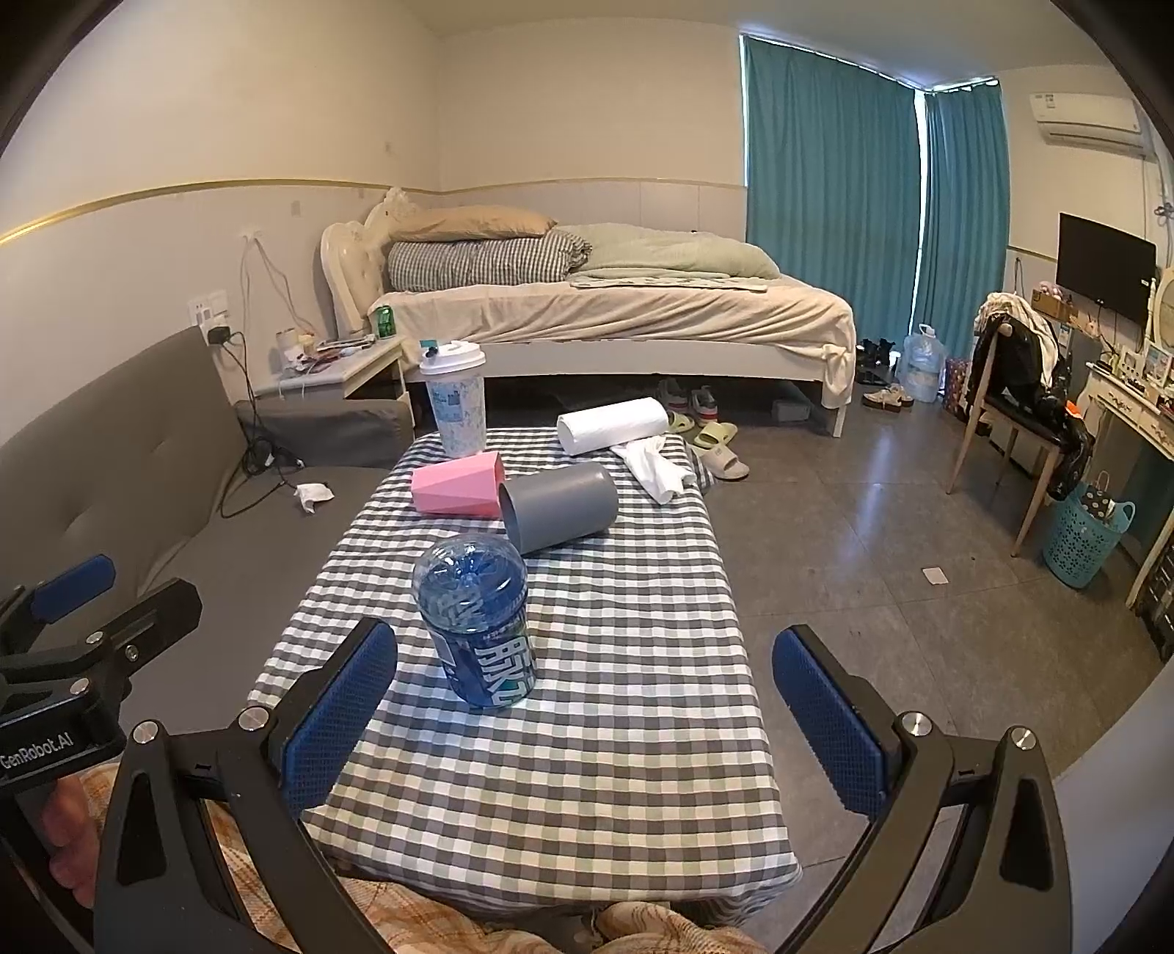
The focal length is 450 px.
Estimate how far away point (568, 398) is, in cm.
195.7
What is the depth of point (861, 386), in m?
2.37
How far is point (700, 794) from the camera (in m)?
0.23
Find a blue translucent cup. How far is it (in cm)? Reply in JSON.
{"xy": [481, 624], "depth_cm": 24.3}
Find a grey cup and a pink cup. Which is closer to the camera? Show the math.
Grey cup: pixel (560, 505), depth ≈ 40.8 cm
Pink cup: pixel (459, 494), depth ≈ 45.7 cm
Comparison: 40.8 < 45.7
Closer: grey cup
